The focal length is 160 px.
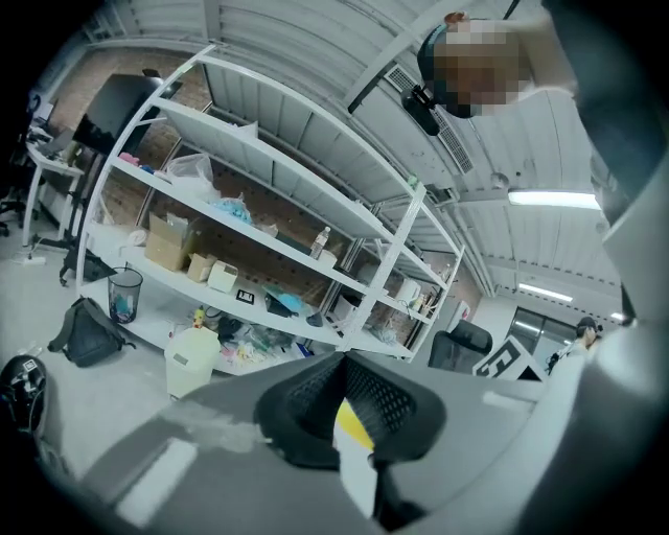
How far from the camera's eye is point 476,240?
7.713ft

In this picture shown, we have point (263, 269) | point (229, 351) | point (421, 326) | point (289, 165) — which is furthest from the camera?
point (421, 326)

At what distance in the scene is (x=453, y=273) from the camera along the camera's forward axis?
1460 mm

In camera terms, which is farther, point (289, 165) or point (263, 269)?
point (263, 269)

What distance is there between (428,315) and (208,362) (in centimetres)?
194.0

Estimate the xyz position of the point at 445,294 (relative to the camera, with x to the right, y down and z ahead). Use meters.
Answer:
(1.145, 0.258, 1.479)

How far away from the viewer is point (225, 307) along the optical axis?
703 mm

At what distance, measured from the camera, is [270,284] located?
135.4 cm

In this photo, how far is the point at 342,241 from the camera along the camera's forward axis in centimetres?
154.6

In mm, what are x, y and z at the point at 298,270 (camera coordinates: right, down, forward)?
(-366, 2, 1433)

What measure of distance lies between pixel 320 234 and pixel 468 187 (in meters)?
2.06

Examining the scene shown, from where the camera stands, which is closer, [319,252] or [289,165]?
[289,165]

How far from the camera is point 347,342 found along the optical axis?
1.06 m

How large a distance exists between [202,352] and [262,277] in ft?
2.77

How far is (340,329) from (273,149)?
1.27 metres

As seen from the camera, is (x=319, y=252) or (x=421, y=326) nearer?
(x=319, y=252)

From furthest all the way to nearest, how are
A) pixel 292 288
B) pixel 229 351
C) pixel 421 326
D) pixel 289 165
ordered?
1. pixel 421 326
2. pixel 292 288
3. pixel 229 351
4. pixel 289 165

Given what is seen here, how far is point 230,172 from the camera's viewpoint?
104.3cm

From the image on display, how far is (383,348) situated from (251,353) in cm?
102.5

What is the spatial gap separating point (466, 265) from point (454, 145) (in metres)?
2.52

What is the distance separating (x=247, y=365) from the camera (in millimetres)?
835

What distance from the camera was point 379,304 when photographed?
1919 millimetres

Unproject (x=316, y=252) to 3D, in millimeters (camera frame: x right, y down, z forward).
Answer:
(-131, -106, 941)
